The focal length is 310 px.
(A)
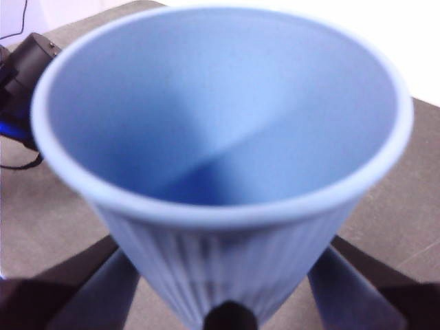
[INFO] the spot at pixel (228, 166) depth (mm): 129
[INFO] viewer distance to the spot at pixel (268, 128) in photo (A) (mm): 112
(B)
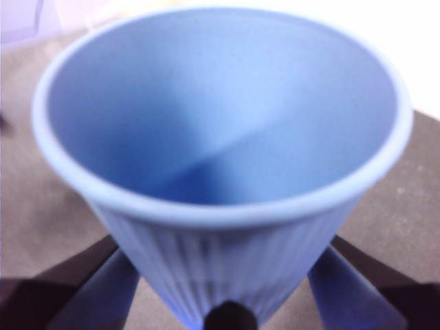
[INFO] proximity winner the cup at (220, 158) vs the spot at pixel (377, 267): spot at pixel (377, 267)
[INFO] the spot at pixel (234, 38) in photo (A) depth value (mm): 99
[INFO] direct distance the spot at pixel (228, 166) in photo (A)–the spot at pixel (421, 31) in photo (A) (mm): 696
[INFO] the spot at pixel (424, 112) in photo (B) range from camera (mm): 687
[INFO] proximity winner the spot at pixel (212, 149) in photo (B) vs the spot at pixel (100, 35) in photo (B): spot at pixel (100, 35) in photo (B)
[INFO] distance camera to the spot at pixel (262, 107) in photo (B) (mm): 108
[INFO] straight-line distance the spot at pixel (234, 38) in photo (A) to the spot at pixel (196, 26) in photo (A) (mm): 12
